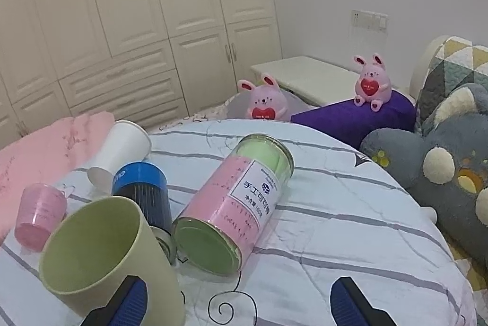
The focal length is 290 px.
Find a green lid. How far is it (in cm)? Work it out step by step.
Position in the image: (207, 247)
Edge pixels: (174, 226), (238, 268)
Apparent size = √((238 - 174)² + (268 - 226)²) = 77 px
Real size ≈ 6.1 cm
Depth = focal length × real size / apparent size = 290 × 6.1 / 77 = 23.0 cm
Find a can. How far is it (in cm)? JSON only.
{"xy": [220, 228], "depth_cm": 20.9}
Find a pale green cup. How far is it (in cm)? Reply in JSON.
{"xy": [107, 243], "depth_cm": 20.2}
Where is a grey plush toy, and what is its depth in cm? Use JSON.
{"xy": [485, 172], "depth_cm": 46.7}
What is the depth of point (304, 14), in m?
1.466
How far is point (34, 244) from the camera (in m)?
0.296
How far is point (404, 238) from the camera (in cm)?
23.6
